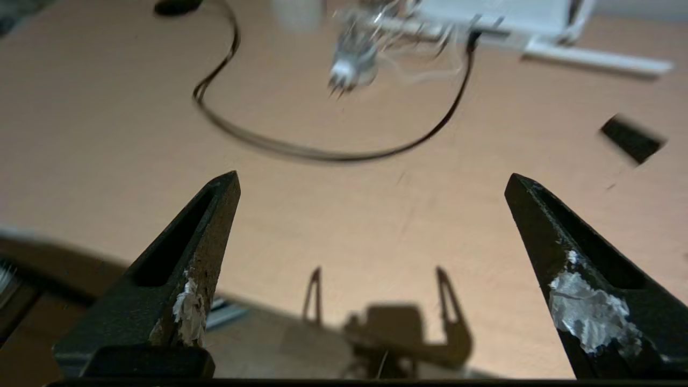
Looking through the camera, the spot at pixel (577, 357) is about 0.082 m away.
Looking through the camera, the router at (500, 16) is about 0.491 m away.
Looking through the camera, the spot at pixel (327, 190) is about 0.374 m away.
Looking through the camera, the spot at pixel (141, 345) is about 0.060 m away.
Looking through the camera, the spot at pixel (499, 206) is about 0.351 m away.
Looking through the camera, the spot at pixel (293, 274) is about 0.324 m away.
